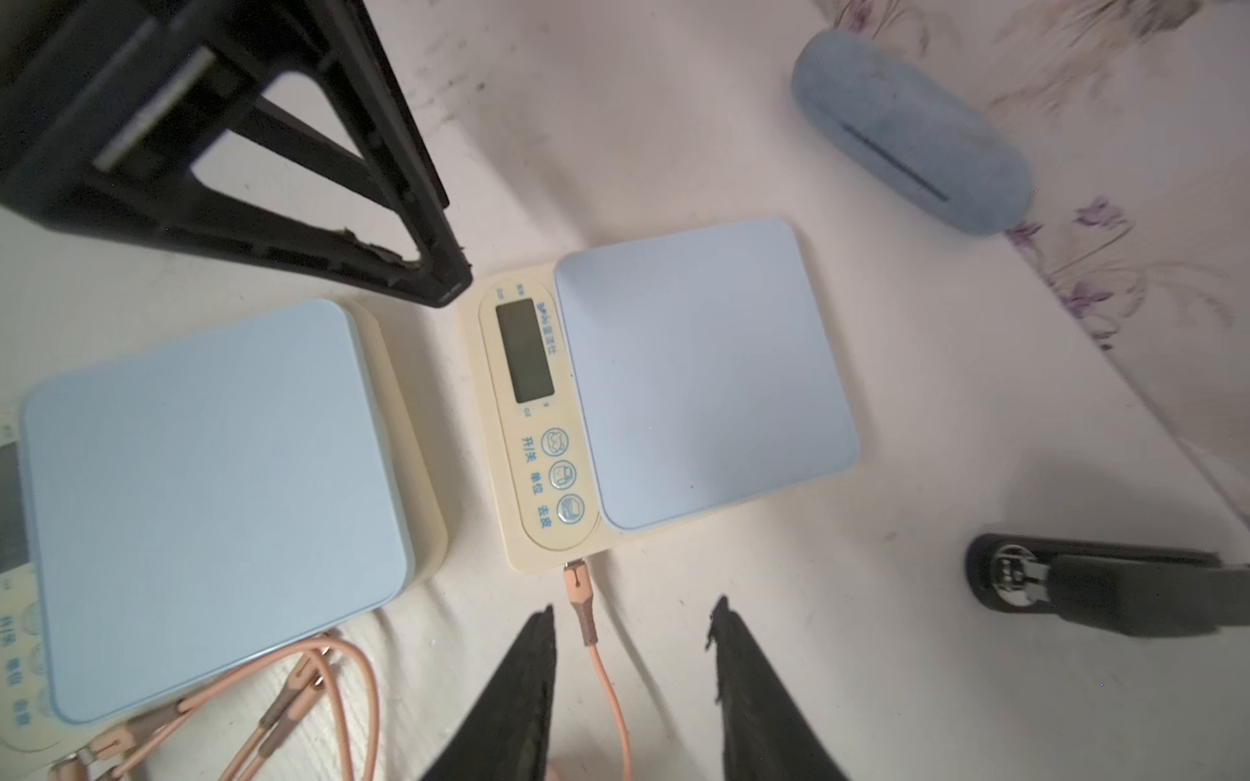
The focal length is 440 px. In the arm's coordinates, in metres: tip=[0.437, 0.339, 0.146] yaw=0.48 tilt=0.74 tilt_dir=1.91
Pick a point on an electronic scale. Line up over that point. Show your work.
Electronic scale: pixel (661, 402)
Going straight down, the gripper lands at: (597, 570)
Error right in the picture ≈ 0.026 m
Error up in the picture ≈ 0.072 m
Picture right, in the arm's axes = (cos(yaw), sin(yaw)) = (cos(0.48), sin(0.48)) = (0.887, 0.462)
Picture up, in the arm's axes = (-sin(yaw), cos(yaw)) = (-0.462, 0.887)
Move = error right × picture right + error up × picture up = 0.026 × (0.887, 0.462) + 0.072 × (-0.462, 0.887) = (-0.010, 0.076) m
Target = tip + move = (0.437, 0.339) + (-0.010, 0.076) = (0.427, 0.415) m
Length of the move = √((-0.010)² + 0.076²) = 0.077 m
Already lined up (within 0.02 m)? 0.077 ≥ 0.02, so no
